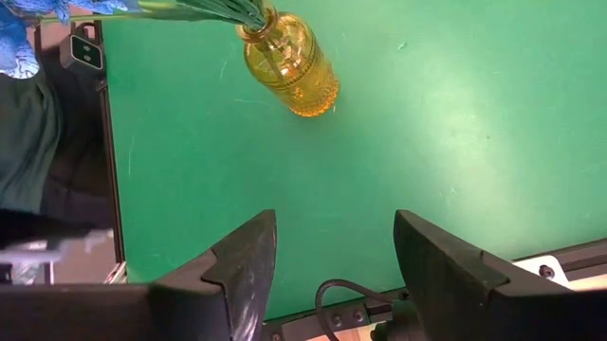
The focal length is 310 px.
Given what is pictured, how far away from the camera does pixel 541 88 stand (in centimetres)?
27.5

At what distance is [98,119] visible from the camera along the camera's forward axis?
0.44m

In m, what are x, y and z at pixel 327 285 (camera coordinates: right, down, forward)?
(0.020, 0.114, 0.305)

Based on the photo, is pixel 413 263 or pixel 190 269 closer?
pixel 190 269

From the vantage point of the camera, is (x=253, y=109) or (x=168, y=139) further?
(x=168, y=139)

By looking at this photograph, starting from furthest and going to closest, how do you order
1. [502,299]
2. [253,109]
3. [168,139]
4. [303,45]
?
[168,139], [253,109], [303,45], [502,299]

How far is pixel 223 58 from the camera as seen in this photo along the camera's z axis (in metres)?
0.43

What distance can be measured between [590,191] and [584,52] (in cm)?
12.5

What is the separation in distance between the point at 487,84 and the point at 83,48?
483 millimetres

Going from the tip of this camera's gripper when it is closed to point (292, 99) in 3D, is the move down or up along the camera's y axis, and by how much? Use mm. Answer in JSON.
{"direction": "up", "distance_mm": 82}

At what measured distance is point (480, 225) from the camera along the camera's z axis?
0.27 m

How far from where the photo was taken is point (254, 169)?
1.219 feet

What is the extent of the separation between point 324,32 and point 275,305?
1.057ft

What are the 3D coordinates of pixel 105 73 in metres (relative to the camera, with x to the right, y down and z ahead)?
(-0.300, -0.146, 0.450)

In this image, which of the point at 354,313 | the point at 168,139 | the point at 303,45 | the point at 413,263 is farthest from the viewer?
the point at 168,139

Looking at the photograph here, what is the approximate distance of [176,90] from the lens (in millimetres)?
442

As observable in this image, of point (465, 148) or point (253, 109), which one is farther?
point (253, 109)

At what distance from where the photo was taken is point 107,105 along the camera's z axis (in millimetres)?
437

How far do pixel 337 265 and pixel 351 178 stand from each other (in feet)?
0.30

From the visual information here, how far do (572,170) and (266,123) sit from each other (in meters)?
0.31

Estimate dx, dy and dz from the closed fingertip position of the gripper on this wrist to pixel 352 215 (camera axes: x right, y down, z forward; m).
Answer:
(0.036, 0.027, 0.205)

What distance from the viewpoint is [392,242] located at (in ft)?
0.96

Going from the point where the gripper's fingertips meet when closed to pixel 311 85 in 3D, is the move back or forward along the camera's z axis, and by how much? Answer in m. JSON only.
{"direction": "forward", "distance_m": 0.148}

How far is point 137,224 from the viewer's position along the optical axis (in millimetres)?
424

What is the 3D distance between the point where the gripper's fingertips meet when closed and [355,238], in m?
0.21

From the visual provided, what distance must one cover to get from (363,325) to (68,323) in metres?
0.28

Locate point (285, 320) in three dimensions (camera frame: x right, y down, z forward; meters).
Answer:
(-0.022, 0.150, 0.307)
